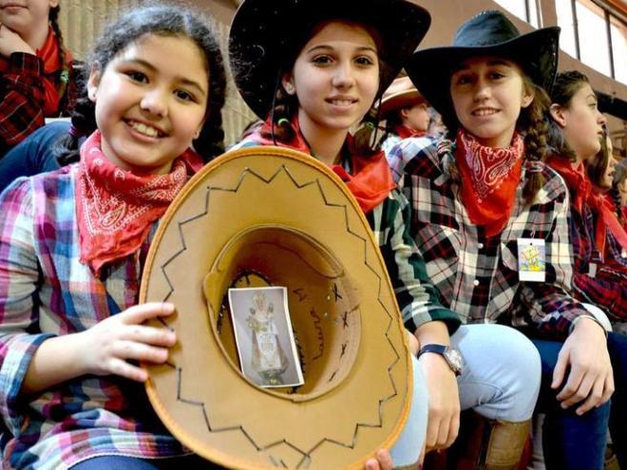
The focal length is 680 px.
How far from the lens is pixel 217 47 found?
3.29ft

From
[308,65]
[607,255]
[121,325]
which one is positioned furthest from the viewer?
[607,255]

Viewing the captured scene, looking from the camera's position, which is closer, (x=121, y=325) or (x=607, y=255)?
(x=121, y=325)

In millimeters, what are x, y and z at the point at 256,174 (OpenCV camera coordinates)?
(-70, -75, 833)

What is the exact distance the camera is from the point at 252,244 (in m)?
0.85

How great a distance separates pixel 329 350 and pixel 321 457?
0.50ft

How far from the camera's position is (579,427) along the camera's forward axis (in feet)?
4.06

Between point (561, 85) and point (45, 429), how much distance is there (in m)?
1.84

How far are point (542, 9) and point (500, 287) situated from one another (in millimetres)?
6766

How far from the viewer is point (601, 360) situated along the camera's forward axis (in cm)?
122

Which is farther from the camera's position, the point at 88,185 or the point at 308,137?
the point at 308,137

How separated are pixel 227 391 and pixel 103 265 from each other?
0.26 m

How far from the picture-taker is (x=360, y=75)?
1.21 m

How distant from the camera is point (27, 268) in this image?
85cm

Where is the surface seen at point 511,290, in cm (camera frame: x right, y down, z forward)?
(42, 12, 144)

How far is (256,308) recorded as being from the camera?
849 millimetres

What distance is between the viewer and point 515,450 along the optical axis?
1.21 meters

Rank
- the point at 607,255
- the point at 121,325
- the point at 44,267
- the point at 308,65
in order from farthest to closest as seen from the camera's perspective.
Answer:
the point at 607,255
the point at 308,65
the point at 44,267
the point at 121,325

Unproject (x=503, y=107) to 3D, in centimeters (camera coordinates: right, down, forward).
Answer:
(41, -27, 145)

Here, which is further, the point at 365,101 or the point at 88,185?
the point at 365,101

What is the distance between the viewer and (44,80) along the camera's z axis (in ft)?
5.34

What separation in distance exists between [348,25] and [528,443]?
117 centimetres

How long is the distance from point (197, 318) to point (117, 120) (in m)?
0.33
